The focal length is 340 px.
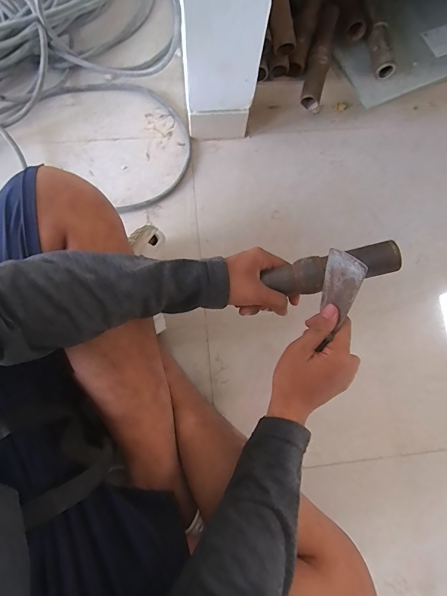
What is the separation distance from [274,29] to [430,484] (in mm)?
745

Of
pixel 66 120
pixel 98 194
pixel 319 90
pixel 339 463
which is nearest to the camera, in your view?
pixel 98 194

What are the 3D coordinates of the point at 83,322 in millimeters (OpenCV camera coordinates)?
(-142, 25, 344)

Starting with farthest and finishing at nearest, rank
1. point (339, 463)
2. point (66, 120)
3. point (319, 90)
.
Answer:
point (66, 120) → point (319, 90) → point (339, 463)

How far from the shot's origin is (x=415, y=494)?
0.538 metres

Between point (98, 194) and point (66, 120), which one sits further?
point (66, 120)

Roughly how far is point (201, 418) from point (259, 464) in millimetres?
120

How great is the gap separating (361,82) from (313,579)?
2.361 ft

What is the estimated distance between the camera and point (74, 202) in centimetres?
37.8

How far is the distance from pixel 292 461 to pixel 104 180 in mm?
552

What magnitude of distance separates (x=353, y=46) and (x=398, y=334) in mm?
499

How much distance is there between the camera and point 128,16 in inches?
26.37

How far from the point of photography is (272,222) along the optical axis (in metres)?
0.614

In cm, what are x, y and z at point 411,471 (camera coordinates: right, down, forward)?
(30.0, 27.6, 54.1)

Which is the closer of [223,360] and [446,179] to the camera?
[223,360]

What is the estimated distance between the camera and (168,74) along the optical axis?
25.80 inches

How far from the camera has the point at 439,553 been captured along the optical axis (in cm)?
52.6

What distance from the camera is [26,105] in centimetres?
60.5

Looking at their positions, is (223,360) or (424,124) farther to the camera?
(424,124)

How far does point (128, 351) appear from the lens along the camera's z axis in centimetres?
40.6

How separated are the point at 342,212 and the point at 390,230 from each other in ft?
0.306

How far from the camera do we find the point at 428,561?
52.2 cm

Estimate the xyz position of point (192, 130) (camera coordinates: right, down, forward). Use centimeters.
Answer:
(-5.7, -30.6, 61.9)
